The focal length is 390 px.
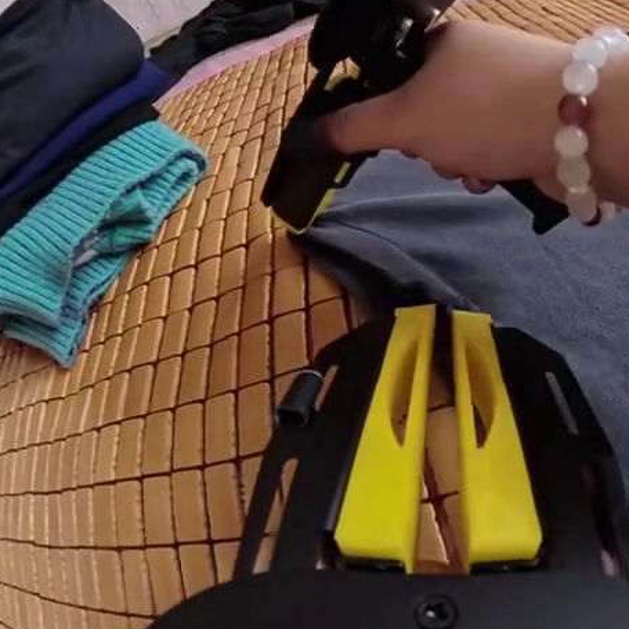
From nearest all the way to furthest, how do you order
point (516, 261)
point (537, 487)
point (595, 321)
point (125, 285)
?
1. point (537, 487)
2. point (595, 321)
3. point (516, 261)
4. point (125, 285)

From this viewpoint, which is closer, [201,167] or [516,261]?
[516,261]

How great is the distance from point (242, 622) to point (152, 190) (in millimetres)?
352

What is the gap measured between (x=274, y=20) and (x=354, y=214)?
25.69 inches

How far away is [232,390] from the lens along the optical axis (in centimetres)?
22.4

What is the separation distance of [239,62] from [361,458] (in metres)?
0.71

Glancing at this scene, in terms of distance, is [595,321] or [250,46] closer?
[595,321]

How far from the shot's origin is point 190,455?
0.698 feet

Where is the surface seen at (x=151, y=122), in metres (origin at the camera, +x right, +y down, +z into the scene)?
(-0.174, -0.183, 0.358)

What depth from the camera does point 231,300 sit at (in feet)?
0.87

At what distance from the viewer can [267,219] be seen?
0.967 feet

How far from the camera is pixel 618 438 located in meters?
0.12

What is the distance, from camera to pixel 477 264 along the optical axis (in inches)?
7.84

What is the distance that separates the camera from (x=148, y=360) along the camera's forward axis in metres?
0.27

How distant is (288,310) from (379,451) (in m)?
0.16

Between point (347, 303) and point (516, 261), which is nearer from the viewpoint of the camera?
point (516, 261)

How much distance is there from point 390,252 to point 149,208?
0.23 metres

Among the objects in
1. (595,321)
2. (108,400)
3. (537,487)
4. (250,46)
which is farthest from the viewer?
(250,46)

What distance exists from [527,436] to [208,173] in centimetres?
38.5

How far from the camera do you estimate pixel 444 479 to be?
0.15 m

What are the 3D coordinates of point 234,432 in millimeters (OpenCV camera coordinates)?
(-45, 62, 208)

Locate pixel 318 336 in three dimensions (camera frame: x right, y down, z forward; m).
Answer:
(0.002, 0.012, 0.215)

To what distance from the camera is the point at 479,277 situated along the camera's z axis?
194mm
